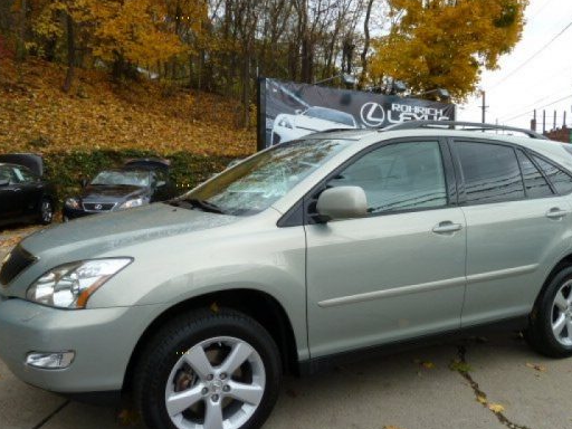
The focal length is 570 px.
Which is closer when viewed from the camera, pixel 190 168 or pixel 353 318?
pixel 353 318

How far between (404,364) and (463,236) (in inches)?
45.1

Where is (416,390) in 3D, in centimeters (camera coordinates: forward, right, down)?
(370, 87, 117)

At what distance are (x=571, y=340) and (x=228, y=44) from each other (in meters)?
25.9

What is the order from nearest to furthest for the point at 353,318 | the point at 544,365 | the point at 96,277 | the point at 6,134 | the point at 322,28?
1. the point at 96,277
2. the point at 353,318
3. the point at 544,365
4. the point at 6,134
5. the point at 322,28

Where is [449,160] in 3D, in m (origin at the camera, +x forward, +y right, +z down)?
(3.78, 1.10, -0.37)

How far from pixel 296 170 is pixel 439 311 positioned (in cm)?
127

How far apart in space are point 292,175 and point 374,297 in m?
0.89

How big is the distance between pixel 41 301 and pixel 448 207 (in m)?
2.43

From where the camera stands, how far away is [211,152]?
20.6m

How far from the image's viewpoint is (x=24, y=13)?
72.9 ft

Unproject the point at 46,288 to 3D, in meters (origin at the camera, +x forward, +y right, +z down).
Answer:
(2.78, -1.16, 0.36)

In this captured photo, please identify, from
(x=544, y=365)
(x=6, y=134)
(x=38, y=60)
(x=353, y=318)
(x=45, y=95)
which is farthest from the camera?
(x=38, y=60)

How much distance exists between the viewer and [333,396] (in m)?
3.62

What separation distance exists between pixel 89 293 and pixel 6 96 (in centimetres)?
1967

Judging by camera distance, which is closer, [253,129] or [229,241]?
[229,241]

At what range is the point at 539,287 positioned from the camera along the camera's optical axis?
13.1 feet

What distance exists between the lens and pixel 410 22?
2426 centimetres

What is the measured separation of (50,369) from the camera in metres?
2.63

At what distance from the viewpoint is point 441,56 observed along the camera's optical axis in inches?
935

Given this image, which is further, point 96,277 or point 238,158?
point 238,158

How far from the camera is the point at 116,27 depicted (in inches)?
822

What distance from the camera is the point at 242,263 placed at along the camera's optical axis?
290 cm
